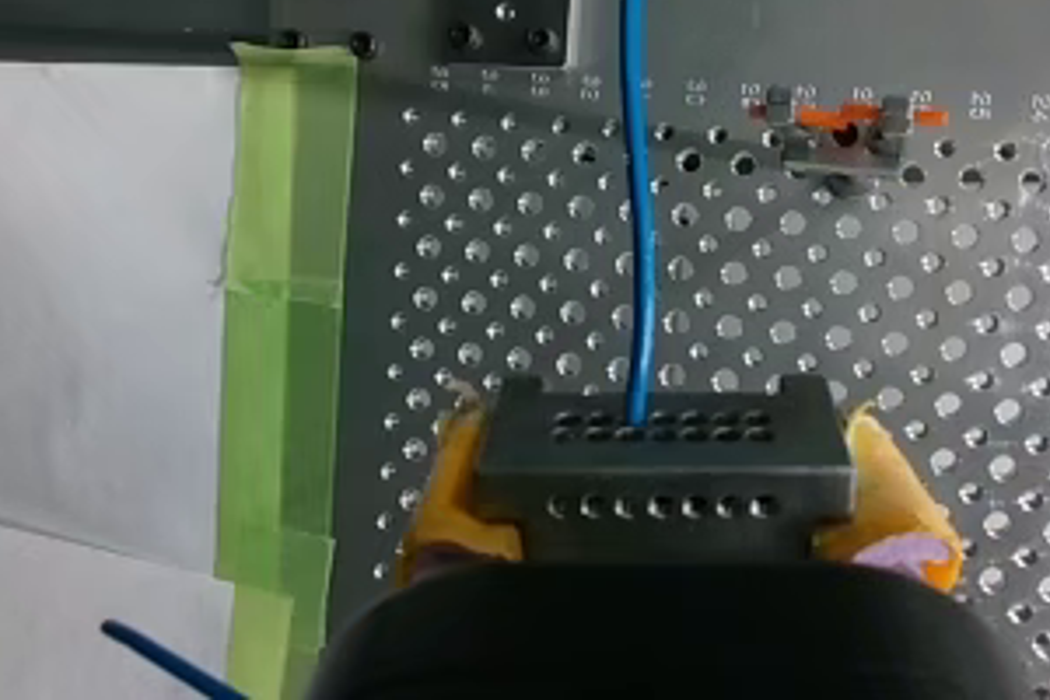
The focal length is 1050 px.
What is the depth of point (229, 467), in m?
0.432
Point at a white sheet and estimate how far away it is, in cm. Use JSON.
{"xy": [57, 295], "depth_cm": 44.6}
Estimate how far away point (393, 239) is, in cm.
41.3
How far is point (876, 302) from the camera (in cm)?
37.8
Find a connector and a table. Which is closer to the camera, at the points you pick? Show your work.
Connector: at (663, 467), depth ≈ 11.5 cm
Table: at (1037, 386), depth ≈ 37.0 cm
Compare the depths: 11.5 < 37.0
Closer to the camera: connector
